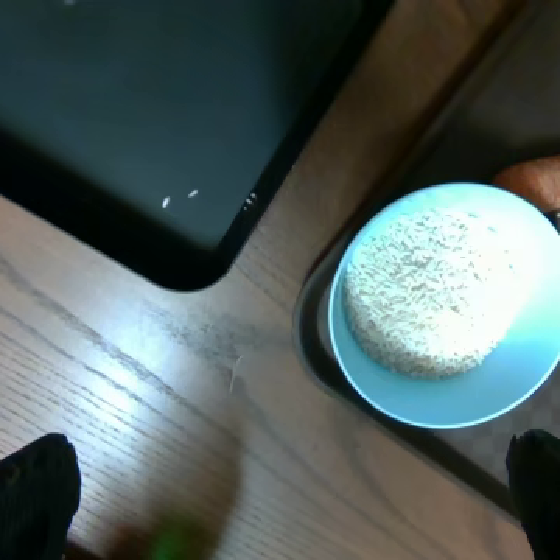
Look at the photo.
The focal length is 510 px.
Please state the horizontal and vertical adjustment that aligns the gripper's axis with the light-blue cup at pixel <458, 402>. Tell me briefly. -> It's 3.5 in to the right and 3.9 in down.
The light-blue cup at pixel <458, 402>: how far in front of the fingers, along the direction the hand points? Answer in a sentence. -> The gripper's remaining advance to be level with the light-blue cup at pixel <458, 402> is 5.4 in.
